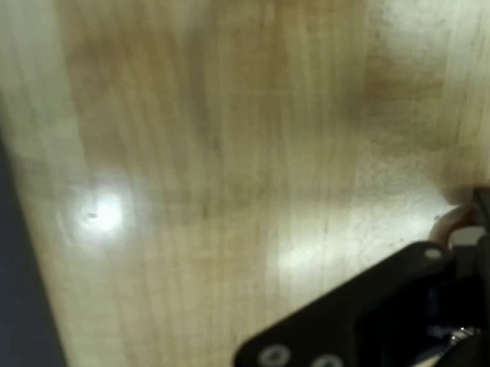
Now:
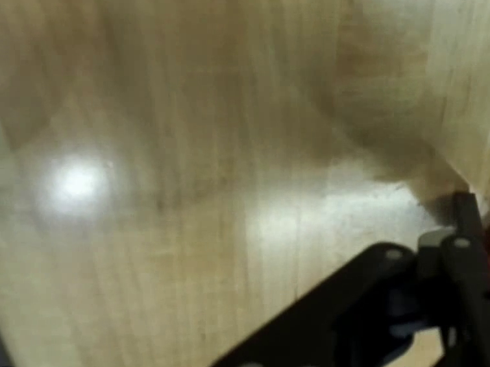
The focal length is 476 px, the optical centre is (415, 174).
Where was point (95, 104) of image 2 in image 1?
[158, 120]
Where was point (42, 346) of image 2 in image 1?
[93, 339]
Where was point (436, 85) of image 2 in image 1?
[451, 108]
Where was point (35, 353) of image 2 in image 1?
[86, 345]
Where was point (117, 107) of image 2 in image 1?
[176, 123]
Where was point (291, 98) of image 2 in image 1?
[323, 118]
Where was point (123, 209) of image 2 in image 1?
[174, 213]
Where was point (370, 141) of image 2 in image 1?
[391, 158]
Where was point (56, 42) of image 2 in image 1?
[132, 67]
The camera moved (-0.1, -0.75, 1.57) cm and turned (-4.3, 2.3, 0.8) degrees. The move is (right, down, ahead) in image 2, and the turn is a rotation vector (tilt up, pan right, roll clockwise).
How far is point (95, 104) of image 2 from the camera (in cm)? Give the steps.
Same point in image 1: (158, 120)
Lens distortion: small
With the camera's turn undone = (158, 120) rotated by (4.3, -2.3, -0.8) degrees = (129, 86)
Shift in x = 129 − 95 = 34 px
Pixels from centre = 129 − 415 = -286 px
Depth = (focal length × move right − pixels from centre × move ahead) ÷ shift = (476 × (-0.1) − (-286) × 1.57) ÷ 34 = (-47.6 − (-449.02)) ÷ 34 = 401.42 ÷ 34 = 11.8 cm
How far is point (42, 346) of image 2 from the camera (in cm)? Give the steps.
Same point in image 1: (93, 339)
Lens distortion: small
With the camera's turn undone = (93, 339) rotated by (4.3, -2.3, -0.8) degrees = (75, 309)
Shift in y = 309 − 346 = -37 px
Pixels from centre = 309 − 174 = 135 px
Depth = (focal length × move down − pixels from centre × move ahead) ÷ shift = (476 × (-0.75) − 135 × 1.57) ÷ (-37) = (-357 − 211.95) ÷ (-37) = -568.95 ÷ (-37) = 15.4 cm
